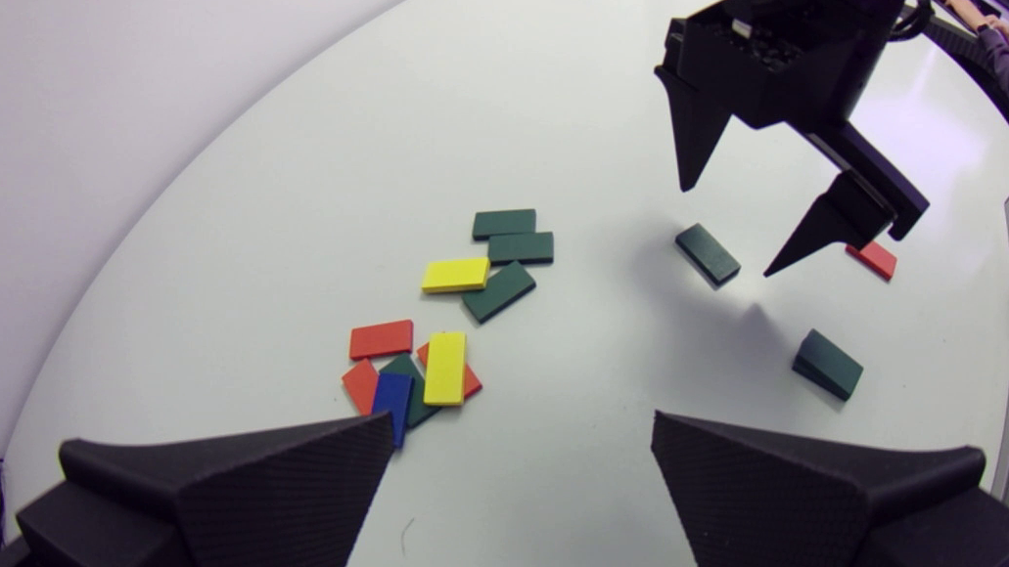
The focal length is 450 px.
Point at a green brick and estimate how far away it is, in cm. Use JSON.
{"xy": [511, 283], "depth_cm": 27.0}
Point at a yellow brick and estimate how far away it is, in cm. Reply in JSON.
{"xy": [454, 276], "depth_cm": 27.4}
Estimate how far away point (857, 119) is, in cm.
31.2
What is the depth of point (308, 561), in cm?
6.6
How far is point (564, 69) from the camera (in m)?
0.391
